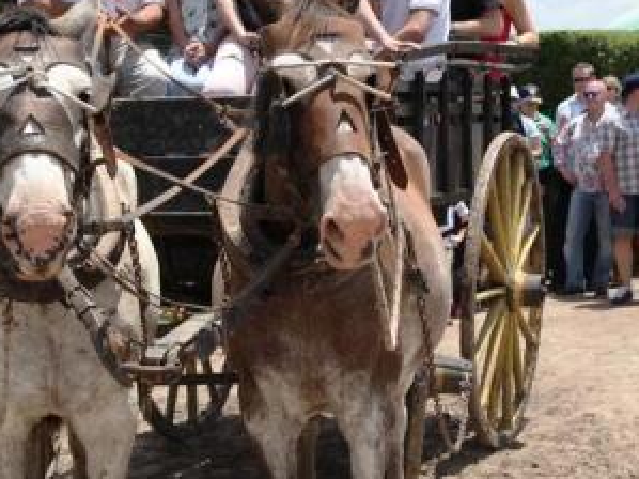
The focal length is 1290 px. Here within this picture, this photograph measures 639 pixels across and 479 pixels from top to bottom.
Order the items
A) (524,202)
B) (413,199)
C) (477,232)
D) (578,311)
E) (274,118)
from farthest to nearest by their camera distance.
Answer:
(578,311) > (524,202) > (477,232) > (413,199) > (274,118)

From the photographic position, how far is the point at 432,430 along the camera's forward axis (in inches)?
280

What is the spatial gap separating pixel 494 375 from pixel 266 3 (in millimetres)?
3237

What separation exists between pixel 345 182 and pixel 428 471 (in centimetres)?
316

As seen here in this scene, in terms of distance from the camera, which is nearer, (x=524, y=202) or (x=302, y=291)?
(x=302, y=291)

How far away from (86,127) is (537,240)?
13.3 feet

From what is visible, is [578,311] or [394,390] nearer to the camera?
[394,390]

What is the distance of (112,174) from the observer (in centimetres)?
392

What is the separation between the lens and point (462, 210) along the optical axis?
6.45 meters

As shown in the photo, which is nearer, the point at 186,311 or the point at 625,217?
the point at 186,311

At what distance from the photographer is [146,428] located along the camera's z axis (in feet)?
24.9

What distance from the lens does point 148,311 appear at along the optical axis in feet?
14.6

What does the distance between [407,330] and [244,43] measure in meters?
1.23

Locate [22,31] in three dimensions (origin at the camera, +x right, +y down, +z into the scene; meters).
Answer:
(-0.87, -0.61, 3.76)

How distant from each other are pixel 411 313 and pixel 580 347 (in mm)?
5499

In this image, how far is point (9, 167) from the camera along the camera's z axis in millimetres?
3347

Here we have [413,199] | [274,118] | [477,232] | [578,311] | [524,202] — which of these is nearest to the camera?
[274,118]

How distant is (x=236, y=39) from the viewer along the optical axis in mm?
5078

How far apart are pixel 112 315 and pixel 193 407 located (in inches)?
110

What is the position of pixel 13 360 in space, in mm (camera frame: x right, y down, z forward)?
(-923, 364, 3916)

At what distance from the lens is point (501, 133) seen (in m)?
6.65

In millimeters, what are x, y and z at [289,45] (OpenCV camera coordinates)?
(-88, -568, 3781)

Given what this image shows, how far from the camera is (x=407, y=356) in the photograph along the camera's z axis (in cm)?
447
